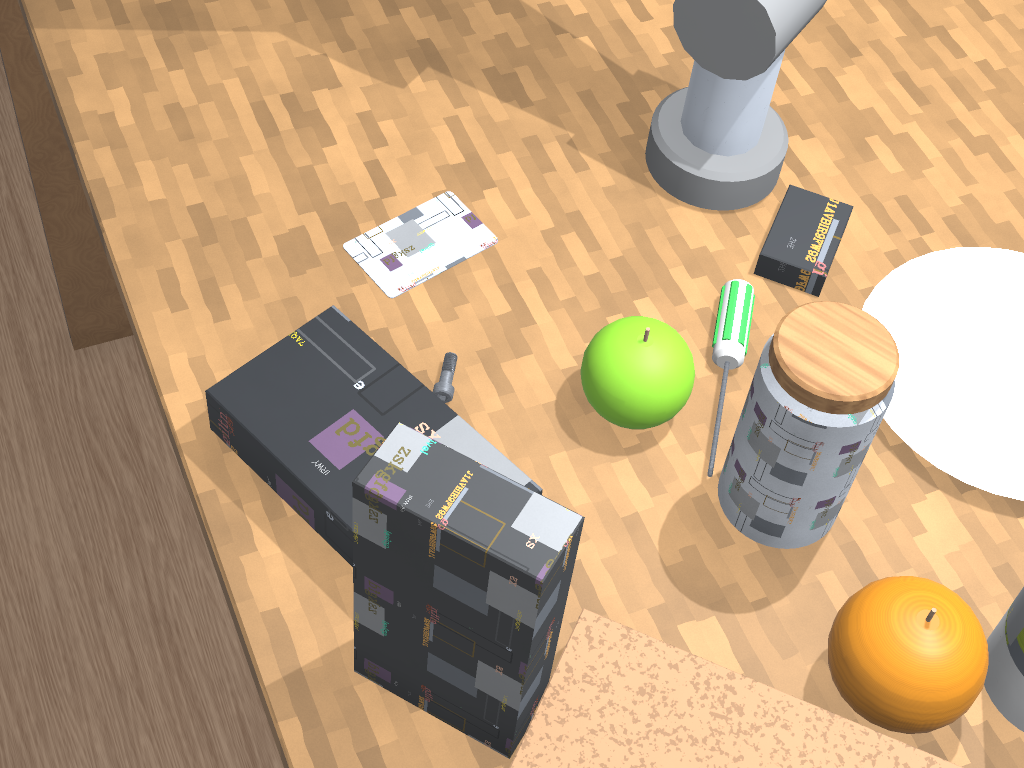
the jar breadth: 6.7 cm
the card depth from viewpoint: 98.0 cm
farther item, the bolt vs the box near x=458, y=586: the bolt
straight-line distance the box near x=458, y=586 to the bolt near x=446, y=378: 25.1 cm
